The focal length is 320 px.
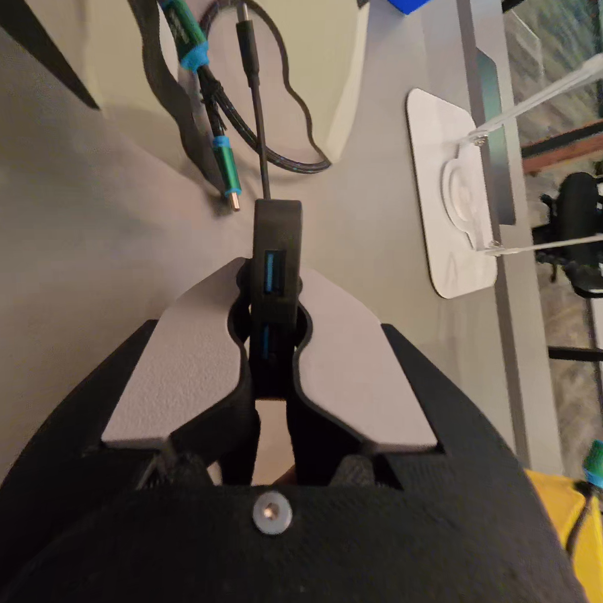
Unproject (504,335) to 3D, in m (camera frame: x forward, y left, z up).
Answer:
(0.475, -0.271, -0.045)

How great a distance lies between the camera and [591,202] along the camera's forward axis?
5.288 ft

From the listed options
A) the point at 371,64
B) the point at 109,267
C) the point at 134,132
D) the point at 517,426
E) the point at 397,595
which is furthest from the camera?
the point at 517,426

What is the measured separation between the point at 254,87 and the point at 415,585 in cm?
20.6

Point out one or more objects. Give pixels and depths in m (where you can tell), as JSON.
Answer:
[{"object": "clear acrylic stand", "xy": [550, 95]}, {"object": "black switch", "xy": [275, 235], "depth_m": 0.086}, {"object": "small plug", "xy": [247, 30], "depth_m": 0.163}, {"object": "green HDMI plug", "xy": [228, 172], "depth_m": 0.183}, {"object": "grey table", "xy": [11, 197], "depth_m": 0.126}]

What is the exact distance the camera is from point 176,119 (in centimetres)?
10.5

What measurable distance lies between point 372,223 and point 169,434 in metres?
0.27

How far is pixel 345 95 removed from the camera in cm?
10.5

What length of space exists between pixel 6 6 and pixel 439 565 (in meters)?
0.15

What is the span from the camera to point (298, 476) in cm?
21.7

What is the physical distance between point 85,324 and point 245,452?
11.7cm

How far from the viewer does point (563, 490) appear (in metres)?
0.28

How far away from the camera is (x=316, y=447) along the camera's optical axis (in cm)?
7.4

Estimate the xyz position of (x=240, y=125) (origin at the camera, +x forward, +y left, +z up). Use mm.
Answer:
(191, 39, 108)

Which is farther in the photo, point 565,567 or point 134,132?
point 134,132

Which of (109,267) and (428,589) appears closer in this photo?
(428,589)

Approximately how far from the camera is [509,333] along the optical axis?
489mm

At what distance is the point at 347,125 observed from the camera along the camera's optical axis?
11.9 centimetres
